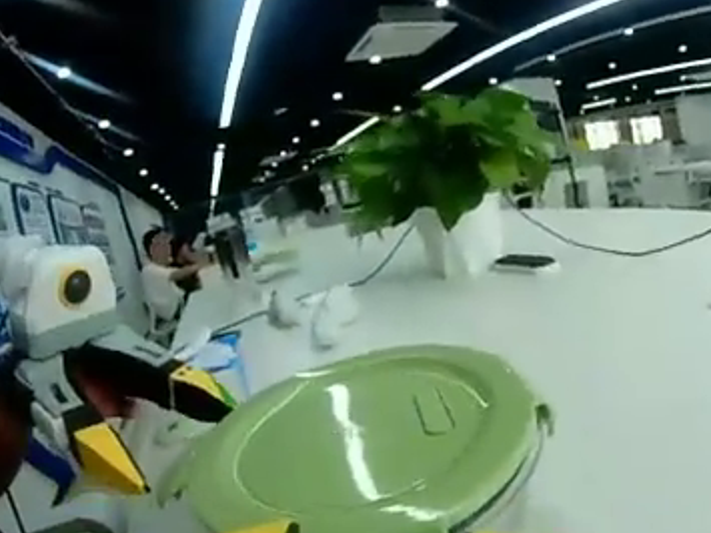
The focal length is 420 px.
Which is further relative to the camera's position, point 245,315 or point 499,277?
point 245,315

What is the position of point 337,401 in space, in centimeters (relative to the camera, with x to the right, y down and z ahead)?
(-1.0, 7.2, 21.9)

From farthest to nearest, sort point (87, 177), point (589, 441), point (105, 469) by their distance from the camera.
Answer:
point (87, 177) → point (589, 441) → point (105, 469)

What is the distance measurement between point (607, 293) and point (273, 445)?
44.4 centimetres

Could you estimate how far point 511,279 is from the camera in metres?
0.62

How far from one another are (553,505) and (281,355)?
0.43 metres

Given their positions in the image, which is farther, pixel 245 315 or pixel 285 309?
pixel 245 315

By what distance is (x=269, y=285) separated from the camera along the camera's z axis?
3.808 ft

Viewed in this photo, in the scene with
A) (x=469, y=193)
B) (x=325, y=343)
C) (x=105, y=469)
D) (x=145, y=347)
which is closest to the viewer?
(x=105, y=469)

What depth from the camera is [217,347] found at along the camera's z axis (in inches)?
17.64

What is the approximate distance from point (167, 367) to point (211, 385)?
0.04m

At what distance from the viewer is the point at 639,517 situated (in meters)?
0.14

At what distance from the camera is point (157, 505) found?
268 millimetres

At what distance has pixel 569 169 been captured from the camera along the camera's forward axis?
408.3 centimetres

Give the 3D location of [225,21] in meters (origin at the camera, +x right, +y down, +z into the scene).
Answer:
(-1.172, -2.174, 3.151)

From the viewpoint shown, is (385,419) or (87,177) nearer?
(385,419)

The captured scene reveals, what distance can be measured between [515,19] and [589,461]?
4.82 m

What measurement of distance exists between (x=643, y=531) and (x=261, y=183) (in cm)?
604.1

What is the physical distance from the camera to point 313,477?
169 millimetres

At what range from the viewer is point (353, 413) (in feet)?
0.69

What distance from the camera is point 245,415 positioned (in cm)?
21.1

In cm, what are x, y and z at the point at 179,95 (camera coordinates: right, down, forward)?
(-197.5, -195.3, 418.5)

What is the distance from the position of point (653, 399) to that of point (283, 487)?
25.1 centimetres
